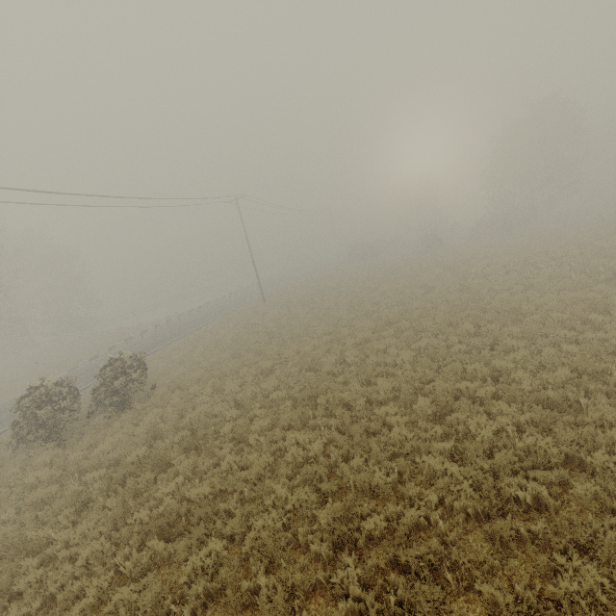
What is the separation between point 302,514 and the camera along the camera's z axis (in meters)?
6.66

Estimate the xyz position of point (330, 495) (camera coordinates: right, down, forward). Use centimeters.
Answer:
(51, 419, 689)

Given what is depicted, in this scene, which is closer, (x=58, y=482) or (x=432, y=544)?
(x=432, y=544)

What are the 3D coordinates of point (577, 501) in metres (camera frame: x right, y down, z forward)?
(4.77, 3.44, 5.46)

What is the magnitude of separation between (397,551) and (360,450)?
292cm

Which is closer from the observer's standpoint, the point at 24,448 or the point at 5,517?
the point at 5,517

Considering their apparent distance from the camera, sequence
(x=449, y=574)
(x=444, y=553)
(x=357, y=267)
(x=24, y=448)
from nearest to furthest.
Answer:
(x=449, y=574)
(x=444, y=553)
(x=24, y=448)
(x=357, y=267)

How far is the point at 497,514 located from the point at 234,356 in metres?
14.6

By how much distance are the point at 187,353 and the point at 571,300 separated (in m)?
21.4

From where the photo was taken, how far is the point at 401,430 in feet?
27.7

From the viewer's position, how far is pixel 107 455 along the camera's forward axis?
10.8m

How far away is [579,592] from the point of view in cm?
411

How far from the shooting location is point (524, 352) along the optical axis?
10227 mm

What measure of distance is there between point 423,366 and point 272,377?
6.27 m

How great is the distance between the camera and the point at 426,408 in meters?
9.04

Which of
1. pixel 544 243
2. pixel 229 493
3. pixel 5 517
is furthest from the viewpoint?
pixel 544 243

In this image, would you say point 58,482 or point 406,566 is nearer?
point 406,566

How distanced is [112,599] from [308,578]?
364 cm

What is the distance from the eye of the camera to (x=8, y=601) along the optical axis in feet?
21.1
